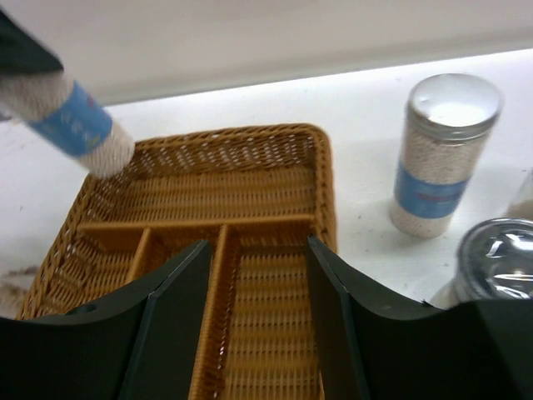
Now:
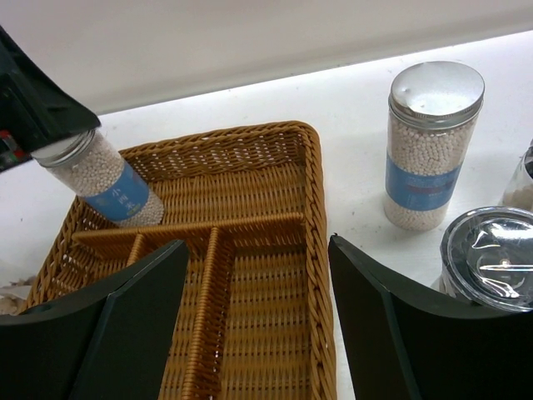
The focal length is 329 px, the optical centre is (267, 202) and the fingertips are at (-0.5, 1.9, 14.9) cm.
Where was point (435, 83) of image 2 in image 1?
[454, 95]
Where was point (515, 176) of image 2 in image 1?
[522, 189]
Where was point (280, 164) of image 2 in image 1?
[288, 165]
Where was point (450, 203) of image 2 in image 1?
[457, 213]
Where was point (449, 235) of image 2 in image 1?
[465, 243]
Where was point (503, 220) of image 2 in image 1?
[517, 231]
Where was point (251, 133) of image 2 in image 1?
[262, 133]
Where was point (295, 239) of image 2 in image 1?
[301, 240]
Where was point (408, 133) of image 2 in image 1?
[423, 142]
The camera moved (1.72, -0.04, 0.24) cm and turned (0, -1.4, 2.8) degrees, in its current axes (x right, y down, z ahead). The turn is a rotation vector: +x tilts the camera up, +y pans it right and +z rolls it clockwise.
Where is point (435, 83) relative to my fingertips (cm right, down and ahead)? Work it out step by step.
In image 1: (454, 95)
Lens distortion: small
With the camera's turn undone = (454, 95) rotated by (0, 1.4, -2.8) degrees = (459, 84)
Parallax in x = 459 − 435 = 24 px
Pixels from centre = 459 − 267 = 192 px
Depth = (focal length × move right − pixels from centre × move ahead) ÷ parallax = (329 × 1.72 − 192 × 0.24) ÷ 24 = (565.88 − 46.08) ÷ 24 = 519.8 ÷ 24 = 21.7 cm
Right of the camera = (x − centre x) × depth ÷ focal length = (435 − 267) × 21.7 ÷ 329 = 11.1 cm
Down from the camera = (y − centre y) × depth ÷ focal length = (83 − 202) × 21.7 ÷ 329 = -7.8 cm
From the fingertips = (right, down, depth) − fingertips = (11.1, -7.8, 21.7) − (-0.5, 1.9, 14.9) = (11.6, -9.7, 6.8) cm
Between the fingers? no
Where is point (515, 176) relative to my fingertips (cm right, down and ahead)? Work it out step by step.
In image 1: (522, 189)
Lens distortion: small
With the camera's turn undone = (522, 189) rotated by (0, 1.4, -2.8) degrees = (534, 176)
Parallax in x = 534 − 515 = 19 px
Pixels from centre = 534 − 267 = 267 px
Depth = (focal length × move right − pixels from centre × move ahead) ÷ parallax = (329 × 1.72 − 267 × 0.24) ÷ 19 = (565.88 − 64.08) ÷ 19 = 501.8 ÷ 19 = 26.4 cm
Right of the camera ≈ 20.2 cm
Down from the camera ≈ -2.2 cm
From the fingertips = (right, down, depth) − fingertips = (20.2, -2.2, 26.4) − (-0.5, 1.9, 14.9) = (20.7, -4.1, 11.5) cm
Between the fingers? no
